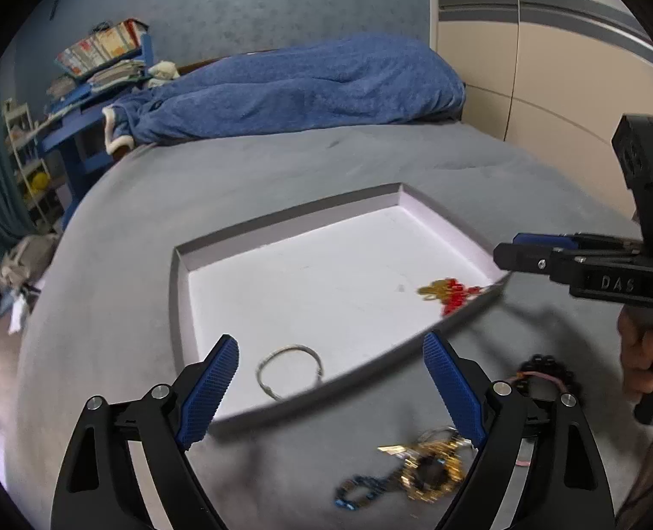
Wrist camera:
- Out of the spot at pixel (x=316, y=226) and the spot at pixel (x=420, y=60), which one is the farther away?
- the spot at pixel (x=420, y=60)
- How distant is the spot at pixel (x=316, y=226) from the spot at pixel (x=169, y=277)?
- roughly 17.6 cm
- what is the distance from camera to the spot at pixel (x=264, y=175) minus the distance to the spot at pixel (x=415, y=282)
- roughly 21.6 cm
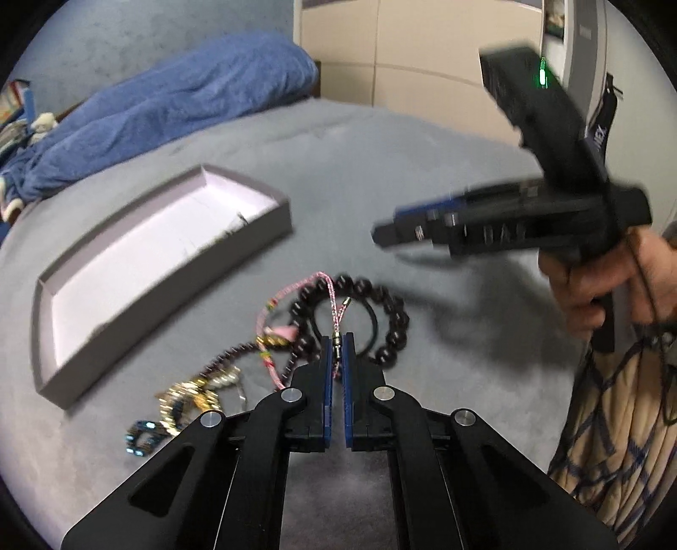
- Out of the spot at pixel (x=429, y=261) and the spot at pixel (x=311, y=378), which one is the farther away?
- the spot at pixel (x=429, y=261)
- How distant is the spot at pixel (x=381, y=355) from the spot at pixel (x=429, y=261)?
- roughly 11.2 cm
- what is the distance from camera to the spot at pixel (x=271, y=295) minus the distance to the spot at pixel (x=381, y=355)
- roughly 4.4 cm
